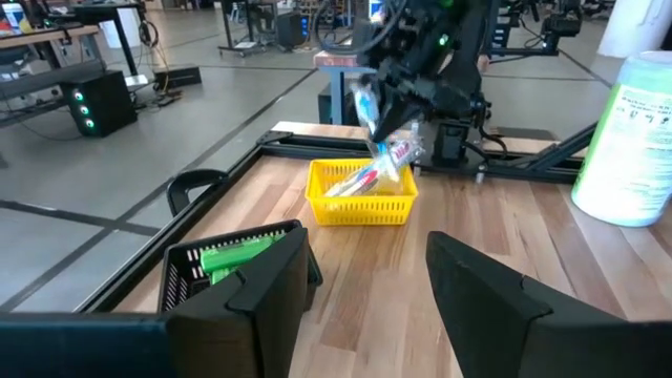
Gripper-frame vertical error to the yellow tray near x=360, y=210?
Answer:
The gripper should go 13 cm down.
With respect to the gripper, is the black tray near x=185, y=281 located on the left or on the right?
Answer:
left
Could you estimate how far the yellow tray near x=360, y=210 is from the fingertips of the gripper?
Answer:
36 cm away.
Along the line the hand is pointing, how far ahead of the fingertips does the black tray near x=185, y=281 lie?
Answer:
Roughly 24 cm ahead of the tips.
